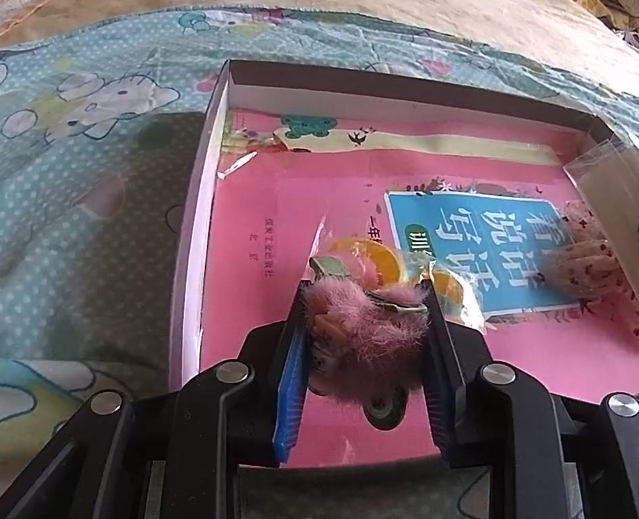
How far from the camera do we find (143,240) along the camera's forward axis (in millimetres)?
187

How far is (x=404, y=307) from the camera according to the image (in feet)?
0.347

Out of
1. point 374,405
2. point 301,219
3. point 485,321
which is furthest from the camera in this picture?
point 301,219

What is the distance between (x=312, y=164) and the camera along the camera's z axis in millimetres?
240

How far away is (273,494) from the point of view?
0.131 meters

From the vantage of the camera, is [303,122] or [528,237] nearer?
[528,237]

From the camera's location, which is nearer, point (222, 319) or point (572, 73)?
point (222, 319)

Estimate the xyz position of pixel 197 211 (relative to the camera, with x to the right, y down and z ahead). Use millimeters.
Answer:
(-53, -19, 174)

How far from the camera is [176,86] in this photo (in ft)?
0.884

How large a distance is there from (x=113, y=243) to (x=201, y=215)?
0.046 metres

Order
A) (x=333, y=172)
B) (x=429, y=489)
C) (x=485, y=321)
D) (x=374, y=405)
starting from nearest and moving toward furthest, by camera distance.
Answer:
(x=374, y=405) → (x=429, y=489) → (x=485, y=321) → (x=333, y=172)

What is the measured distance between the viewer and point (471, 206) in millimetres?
234

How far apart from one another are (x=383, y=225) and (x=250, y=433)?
16.1cm

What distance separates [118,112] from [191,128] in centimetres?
5.7

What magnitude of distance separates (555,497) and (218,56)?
0.343 m

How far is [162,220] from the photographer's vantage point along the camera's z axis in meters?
0.197

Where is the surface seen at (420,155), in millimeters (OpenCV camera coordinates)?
(65, -67, 259)

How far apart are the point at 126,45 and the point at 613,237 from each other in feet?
1.201

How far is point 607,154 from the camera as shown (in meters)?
0.148

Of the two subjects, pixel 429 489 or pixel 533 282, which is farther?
pixel 533 282

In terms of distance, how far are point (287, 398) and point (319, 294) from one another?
0.111 feet

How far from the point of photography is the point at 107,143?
21.6 cm

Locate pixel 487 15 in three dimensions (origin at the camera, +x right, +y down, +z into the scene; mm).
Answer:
(250, -362, 516)
